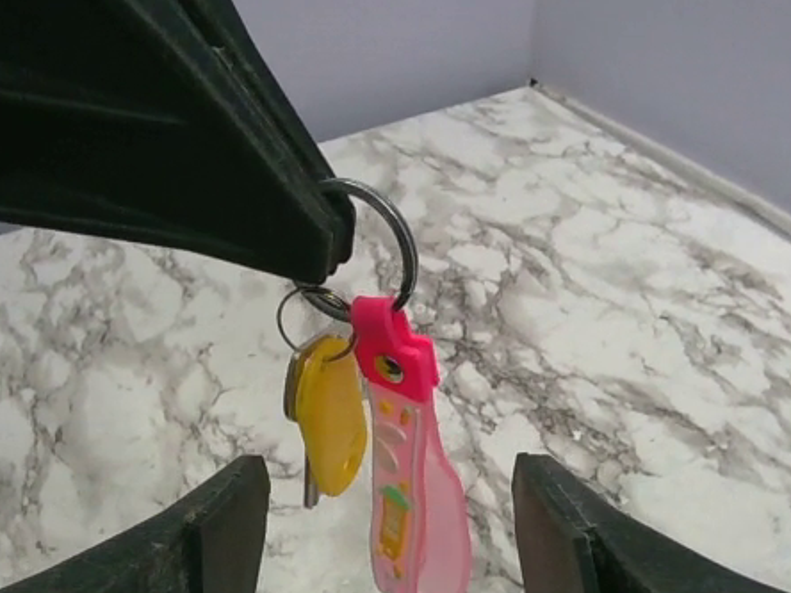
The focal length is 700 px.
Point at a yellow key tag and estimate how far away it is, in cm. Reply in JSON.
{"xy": [330, 394], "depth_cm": 15.2}
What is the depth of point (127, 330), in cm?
54.3
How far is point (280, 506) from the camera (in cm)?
42.8
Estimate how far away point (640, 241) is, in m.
0.619
